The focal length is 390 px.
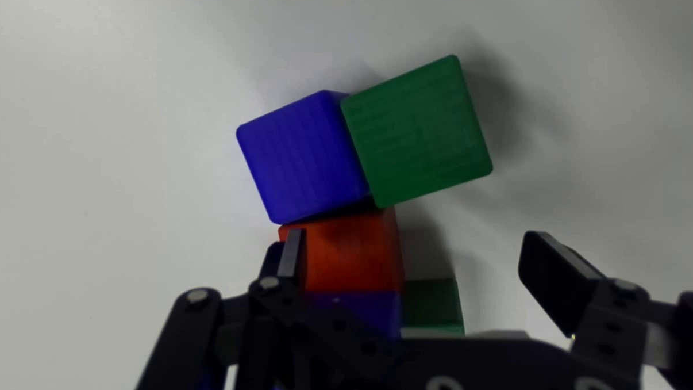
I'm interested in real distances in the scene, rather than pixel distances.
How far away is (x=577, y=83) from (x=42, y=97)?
31.7cm

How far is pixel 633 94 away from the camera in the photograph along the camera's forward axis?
0.187 metres

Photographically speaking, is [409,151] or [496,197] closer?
[409,151]

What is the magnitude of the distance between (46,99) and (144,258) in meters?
0.122

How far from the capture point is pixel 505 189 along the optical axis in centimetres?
20.8

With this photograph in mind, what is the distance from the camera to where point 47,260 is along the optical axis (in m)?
0.284

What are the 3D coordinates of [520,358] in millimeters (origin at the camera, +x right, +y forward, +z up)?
(35, 80, -33)

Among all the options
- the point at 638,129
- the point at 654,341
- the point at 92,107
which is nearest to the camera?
the point at 654,341

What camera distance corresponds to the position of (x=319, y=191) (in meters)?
0.175

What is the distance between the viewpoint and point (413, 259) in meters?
0.226

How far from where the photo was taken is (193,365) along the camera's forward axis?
0.268 ft

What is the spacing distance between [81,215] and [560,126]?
0.991ft

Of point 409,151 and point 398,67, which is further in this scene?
point 398,67

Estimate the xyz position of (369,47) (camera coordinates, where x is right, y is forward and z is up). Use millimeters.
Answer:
(12, 206, 77)

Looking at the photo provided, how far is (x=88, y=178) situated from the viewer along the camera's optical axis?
26.0 cm

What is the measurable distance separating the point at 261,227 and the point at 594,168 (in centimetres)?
18.3

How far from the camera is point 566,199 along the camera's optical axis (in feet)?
0.666

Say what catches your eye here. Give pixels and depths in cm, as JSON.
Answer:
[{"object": "red cube", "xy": [350, 255], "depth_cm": 17.8}, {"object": "green cube", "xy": [418, 131], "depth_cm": 16.1}, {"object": "blue cube", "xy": [304, 157], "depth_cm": 17.3}]
